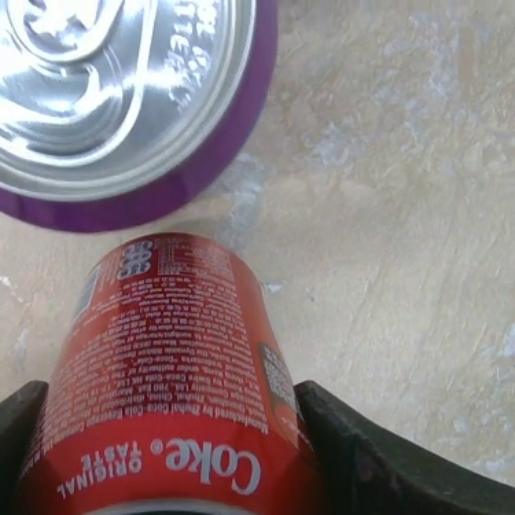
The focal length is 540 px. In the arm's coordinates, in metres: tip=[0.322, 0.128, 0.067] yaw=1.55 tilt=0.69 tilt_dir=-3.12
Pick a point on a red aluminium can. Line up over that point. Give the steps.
Red aluminium can: pixel (170, 508)
Spot straight below the gripper: (173, 394)
Error right in the picture ≈ 0.002 m
Error up in the picture ≈ -0.001 m
Picture right, in the arm's axes = (cos(yaw), sin(yaw)) = (cos(1.55), sin(1.55)) = (0.021, 1.000)
Picture up, in the arm's axes = (-sin(yaw), cos(yaw)) = (-1.000, 0.021)
Move = error right × picture right + error up × picture up = 0.002 × (0.021, 1.000) + (-0.001) × (-1.000, 0.021) = (0.001, 0.002) m
Target = tip + move = (0.322, 0.128) + (0.001, 0.002) = (0.323, 0.130) m
Distance to move = √(0.001² + 0.002²) = 0.002 m
Lined up already (within 0.02 m)? 0.002 < 0.02, so yes
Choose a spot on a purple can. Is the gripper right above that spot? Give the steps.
Purple can: pixel (84, 116)
Spot straight below the gripper: (173, 394)
Error right in the picture ≈ -0.009 m
Error up in the picture ≈ 0.061 m
Picture right, in the arm's axes = (cos(yaw), sin(yaw)) = (cos(1.55), sin(1.55)) = (0.021, 1.000)
Picture up, in the arm's axes = (-sin(yaw), cos(yaw)) = (-1.000, 0.021)
Move = error right × picture right + error up × picture up = -0.009 × (0.021, 1.000) + 0.061 × (-1.000, 0.021) = (-0.061, -0.008) m
Target = tip + move = (0.322, 0.128) + (-0.061, -0.008) = (0.261, 0.120) m
Distance to move = √((-0.061)² + (-0.008)²) = 0.062 m
Lined up (within 0.02 m)? 0.062 ≥ 0.02, so no
